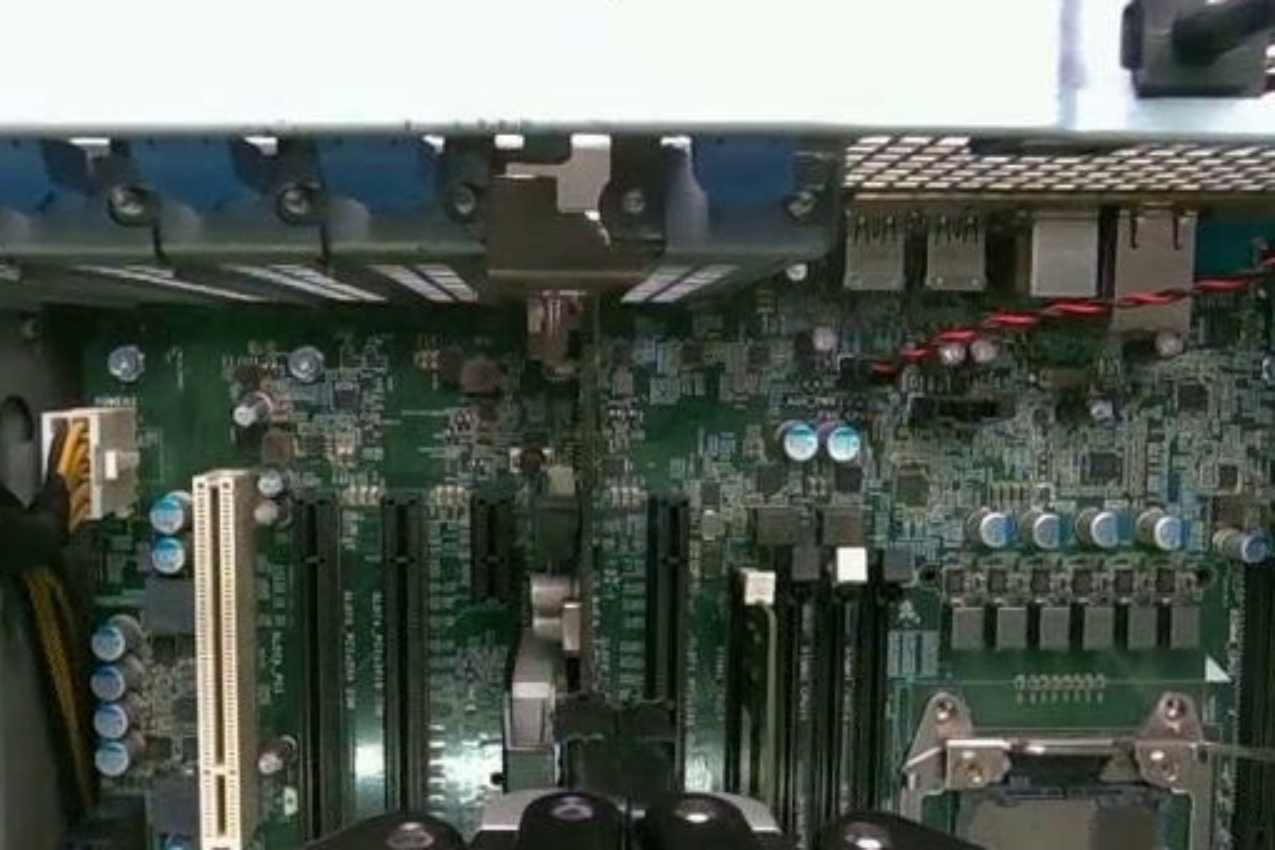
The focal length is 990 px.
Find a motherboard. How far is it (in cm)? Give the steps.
Location: (696, 548)
Edge pixels: (96, 574), (1243, 607)
Span in pixels = √((1243 - 96)² + (607 - 574)²) = 1147 px
Physical span ≈ 27.4 cm
Distance = focal length · physical span / span in pixels = 990 · 27.4 / 1147 = 23.6 cm
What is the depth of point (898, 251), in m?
0.213
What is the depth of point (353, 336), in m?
0.229
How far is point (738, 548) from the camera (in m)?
0.232
